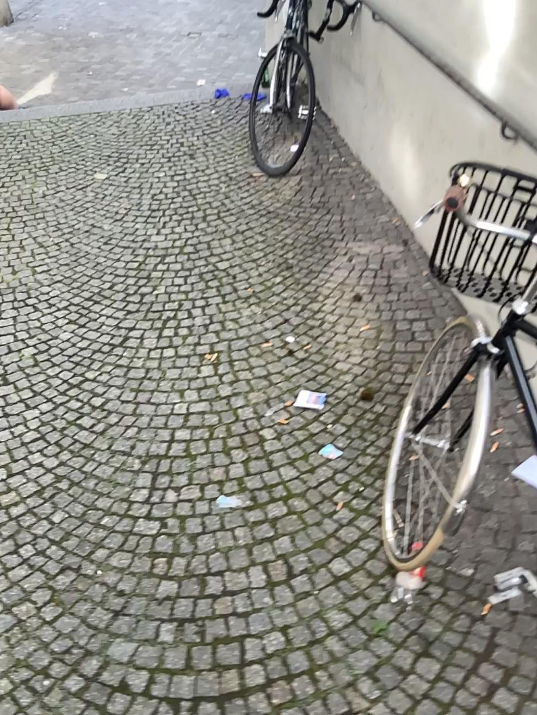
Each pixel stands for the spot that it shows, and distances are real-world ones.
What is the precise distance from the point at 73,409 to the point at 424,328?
1320mm

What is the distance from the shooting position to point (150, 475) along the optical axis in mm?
2706

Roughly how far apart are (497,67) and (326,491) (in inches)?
56.0

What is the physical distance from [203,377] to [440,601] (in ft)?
4.17

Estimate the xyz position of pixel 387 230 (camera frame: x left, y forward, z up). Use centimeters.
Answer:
(-54, 398, 58)

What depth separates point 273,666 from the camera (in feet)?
6.87

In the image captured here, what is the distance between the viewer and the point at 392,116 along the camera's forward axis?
13.2ft

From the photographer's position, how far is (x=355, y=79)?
15.0ft

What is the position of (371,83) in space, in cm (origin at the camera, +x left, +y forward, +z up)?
(-50, 427, 135)

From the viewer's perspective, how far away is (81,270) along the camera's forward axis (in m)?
3.87

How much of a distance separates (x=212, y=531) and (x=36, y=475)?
64 centimetres

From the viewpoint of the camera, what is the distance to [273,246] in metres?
3.94

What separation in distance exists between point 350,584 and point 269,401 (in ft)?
2.81

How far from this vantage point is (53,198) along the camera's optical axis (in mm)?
4581

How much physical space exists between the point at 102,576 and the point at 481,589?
1013mm

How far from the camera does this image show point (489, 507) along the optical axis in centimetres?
244

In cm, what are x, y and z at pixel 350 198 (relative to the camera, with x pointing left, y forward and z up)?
(-41, 431, 79)

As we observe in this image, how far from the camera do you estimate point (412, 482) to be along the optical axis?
2.35 meters
